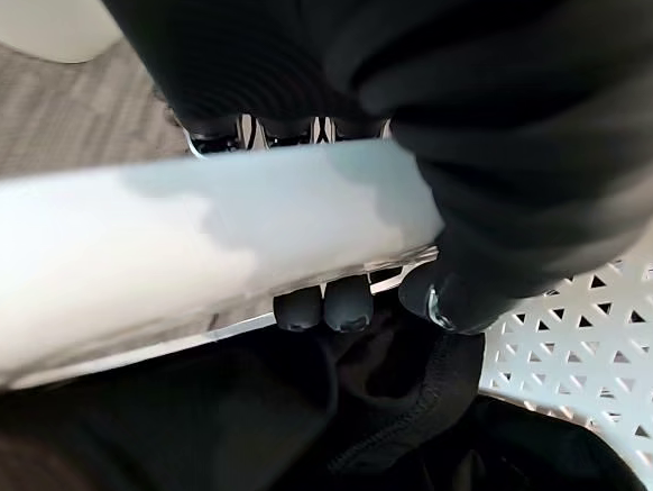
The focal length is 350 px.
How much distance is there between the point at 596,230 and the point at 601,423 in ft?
0.495

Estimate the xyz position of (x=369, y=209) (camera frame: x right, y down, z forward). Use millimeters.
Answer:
(10, -8, 84)

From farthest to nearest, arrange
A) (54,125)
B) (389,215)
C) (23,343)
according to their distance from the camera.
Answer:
(54,125), (389,215), (23,343)

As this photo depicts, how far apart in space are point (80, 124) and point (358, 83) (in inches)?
31.04

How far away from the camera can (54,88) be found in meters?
0.663

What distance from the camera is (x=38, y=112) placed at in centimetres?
63.7

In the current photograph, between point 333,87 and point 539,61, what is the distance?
35 mm

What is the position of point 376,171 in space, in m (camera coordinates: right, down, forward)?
(0.012, -0.018, 0.086)

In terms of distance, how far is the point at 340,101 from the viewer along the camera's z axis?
0.078m

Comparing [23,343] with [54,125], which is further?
[54,125]

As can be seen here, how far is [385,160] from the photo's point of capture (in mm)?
87

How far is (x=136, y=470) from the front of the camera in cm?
9.2

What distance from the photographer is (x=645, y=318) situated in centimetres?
14.2

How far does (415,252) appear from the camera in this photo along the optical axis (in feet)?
0.321

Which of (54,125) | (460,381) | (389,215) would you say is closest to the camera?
(389,215)

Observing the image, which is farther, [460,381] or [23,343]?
[460,381]

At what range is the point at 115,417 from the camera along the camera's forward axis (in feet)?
0.294

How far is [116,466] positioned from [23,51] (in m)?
0.846

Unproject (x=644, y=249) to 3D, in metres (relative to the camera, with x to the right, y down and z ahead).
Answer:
(0.132, 0.002, 0.143)

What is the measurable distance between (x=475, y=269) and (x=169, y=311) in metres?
0.068

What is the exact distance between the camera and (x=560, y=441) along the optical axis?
0.167 meters

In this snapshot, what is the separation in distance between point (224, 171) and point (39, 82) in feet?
2.622
